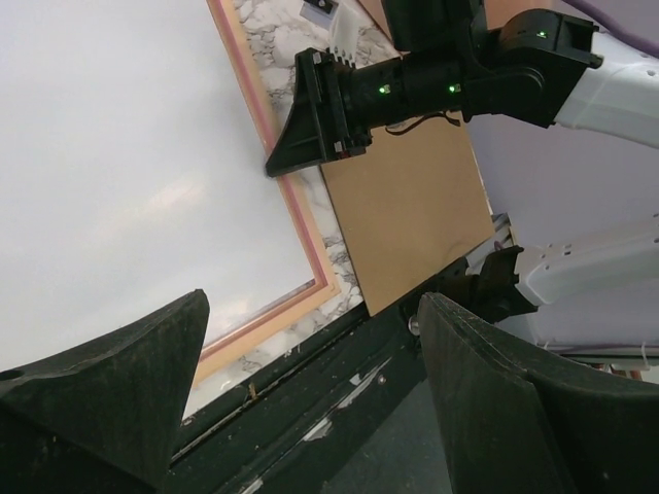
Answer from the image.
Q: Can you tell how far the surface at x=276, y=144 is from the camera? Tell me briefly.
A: It's 41.1cm away.
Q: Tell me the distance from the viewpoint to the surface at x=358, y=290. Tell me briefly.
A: Approximately 51.3cm.
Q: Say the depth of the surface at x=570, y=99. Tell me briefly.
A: Close to 30.2cm.
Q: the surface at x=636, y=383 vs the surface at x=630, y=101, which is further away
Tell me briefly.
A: The surface at x=630, y=101, by depth.
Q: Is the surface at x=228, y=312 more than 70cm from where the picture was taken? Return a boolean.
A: false
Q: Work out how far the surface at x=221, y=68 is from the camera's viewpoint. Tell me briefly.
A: It's 42.4cm away.
